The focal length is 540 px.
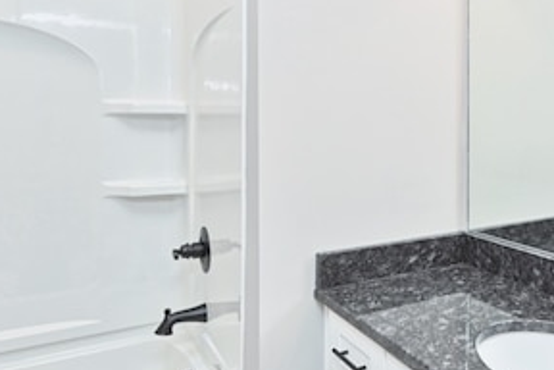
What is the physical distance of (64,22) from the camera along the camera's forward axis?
205cm

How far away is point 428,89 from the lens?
1.65 m

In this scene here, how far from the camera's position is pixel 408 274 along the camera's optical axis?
1.69 meters

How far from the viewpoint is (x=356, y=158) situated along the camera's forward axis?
62.1 inches

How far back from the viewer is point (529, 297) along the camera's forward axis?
1.48m

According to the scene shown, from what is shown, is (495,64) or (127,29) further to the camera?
(127,29)

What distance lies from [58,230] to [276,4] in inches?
50.8

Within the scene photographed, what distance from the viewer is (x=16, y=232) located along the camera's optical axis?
2148mm

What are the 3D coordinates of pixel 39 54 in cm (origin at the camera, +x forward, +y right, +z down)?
(208, -87, -50)

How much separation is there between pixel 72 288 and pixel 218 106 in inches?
39.0

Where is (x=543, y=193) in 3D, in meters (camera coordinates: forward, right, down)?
(1.62, 0.84, 0.03)

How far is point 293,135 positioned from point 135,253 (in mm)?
1091

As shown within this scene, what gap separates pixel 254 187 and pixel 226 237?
0.32m

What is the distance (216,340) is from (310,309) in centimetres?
49

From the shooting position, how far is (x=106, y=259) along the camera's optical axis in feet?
7.45

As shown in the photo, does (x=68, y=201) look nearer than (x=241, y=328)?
No

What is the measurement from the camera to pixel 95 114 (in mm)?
2177

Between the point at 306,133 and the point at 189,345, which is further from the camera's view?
the point at 189,345

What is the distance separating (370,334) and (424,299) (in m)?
0.24

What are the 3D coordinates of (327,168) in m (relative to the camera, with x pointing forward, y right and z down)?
(1.55, 0.15, -0.05)

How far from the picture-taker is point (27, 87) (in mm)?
2078
